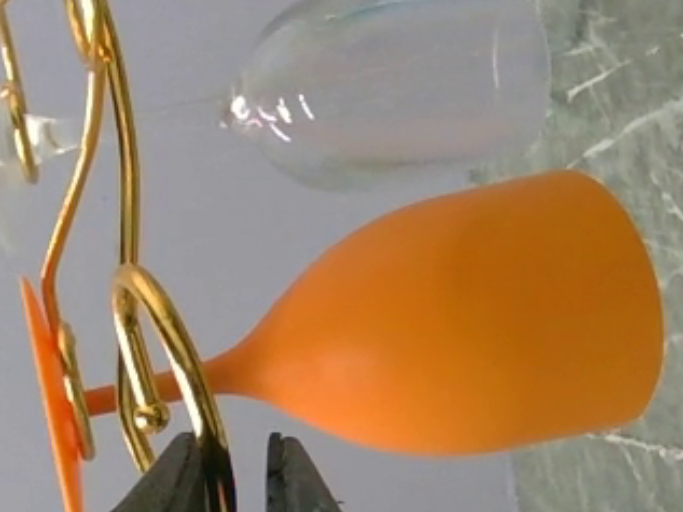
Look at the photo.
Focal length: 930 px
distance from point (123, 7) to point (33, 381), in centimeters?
~28.4 centimeters

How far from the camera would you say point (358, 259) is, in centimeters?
Maybe 26.2 centimeters.

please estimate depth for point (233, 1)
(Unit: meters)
Its depth is about 0.721 meters.

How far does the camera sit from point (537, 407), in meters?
Around 0.256 meters.

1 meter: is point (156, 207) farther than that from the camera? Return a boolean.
false

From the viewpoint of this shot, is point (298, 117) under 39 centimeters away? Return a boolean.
true

